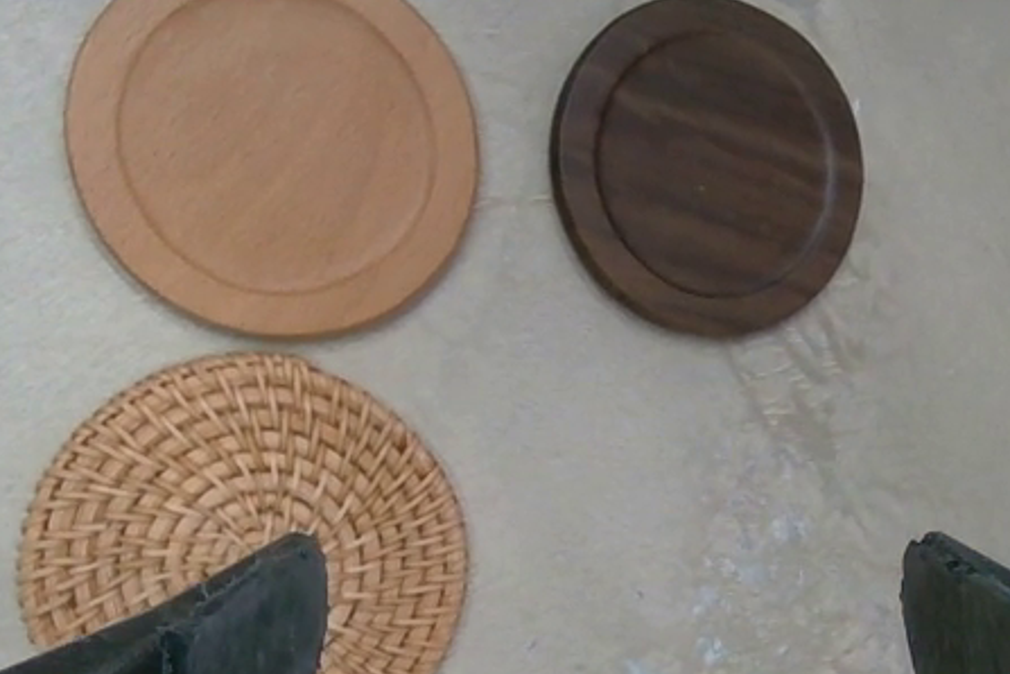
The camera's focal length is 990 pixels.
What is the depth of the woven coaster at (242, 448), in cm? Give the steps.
Real size ≈ 9.8 cm
Edge pixels: (60, 453), (452, 632)
Apparent size = √((452 - 60)² + (632 - 453)²) = 431 px
Distance = focal length × real size / apparent size = 990 × 9.8 / 431 = 22.5 cm
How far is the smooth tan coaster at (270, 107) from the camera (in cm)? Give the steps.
Real size ≈ 8.9 cm
Edge pixels: (66, 140), (475, 140)
Apparent size = 475 - 66 = 409 px
Distance = focal length × real size / apparent size = 990 × 8.9 / 409 = 21.5 cm
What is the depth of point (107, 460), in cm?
21.8
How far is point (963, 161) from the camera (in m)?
0.293
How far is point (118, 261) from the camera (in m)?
0.220
